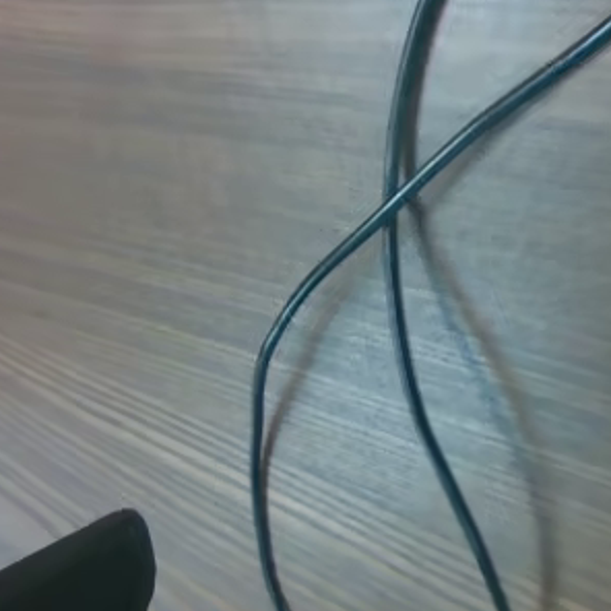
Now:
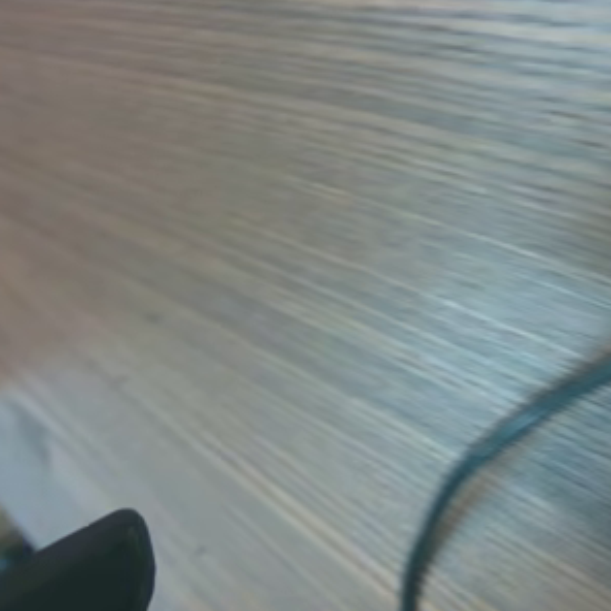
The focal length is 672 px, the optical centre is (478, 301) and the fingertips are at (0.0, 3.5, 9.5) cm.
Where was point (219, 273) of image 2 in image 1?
[94, 263]
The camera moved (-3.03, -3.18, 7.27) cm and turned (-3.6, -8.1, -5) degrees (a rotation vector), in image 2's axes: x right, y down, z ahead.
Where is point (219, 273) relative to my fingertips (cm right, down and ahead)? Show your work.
Same point in image 1: (94, 263)
Lens distortion: small
Without the rotation = (94, 263) rotated by (3.6, 8.1, 5) degrees = (215, 197)
Shift in y = 197 - 273 = -76 px
Pixels from centre = 197 - 301 = -104 px
Depth = (focal length · move down - pixels from centre · move ahead) / shift = (672 · (-3.18) - (-104) · 7.27) / (-76) = (-2136.96 - (-756.08)) / (-76) = -1380.88 / (-76) = 18.2 cm
Right of the camera = (x - centre x) · depth / focal length = (219 - 478) · 18.2 / 672 = -7.0 cm
Down from the camera = (y - centre y) · depth / focal length = (273 - 301) · 18.2 / 672 = -0.8 cm
From the fingertips = (right, down, depth) - fingertips = (-7.0, -0.8, 18.2) - (0.0, 3.5, 9.5) = (-7.0, -4.3, 8.7) cm
Between the fingers? no
